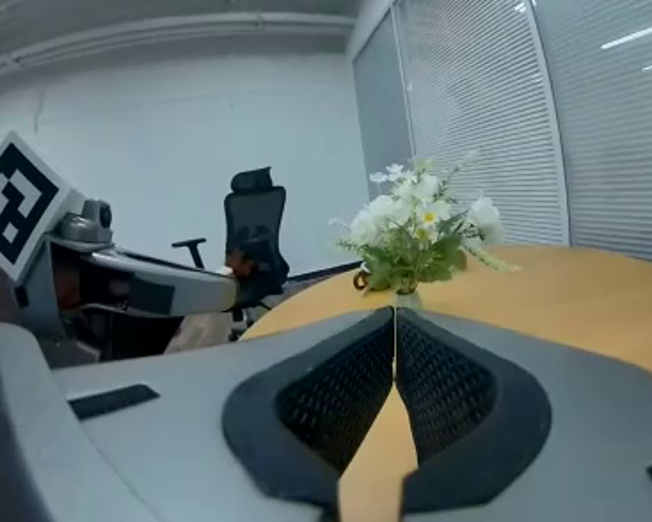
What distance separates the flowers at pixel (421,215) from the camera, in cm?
25.8 cm

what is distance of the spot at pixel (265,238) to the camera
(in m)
1.545 m

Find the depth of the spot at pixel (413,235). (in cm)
27.6 cm

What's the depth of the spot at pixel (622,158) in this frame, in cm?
44.0 cm

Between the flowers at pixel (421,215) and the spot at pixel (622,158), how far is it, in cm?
80.5 cm

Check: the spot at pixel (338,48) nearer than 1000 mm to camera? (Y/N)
N

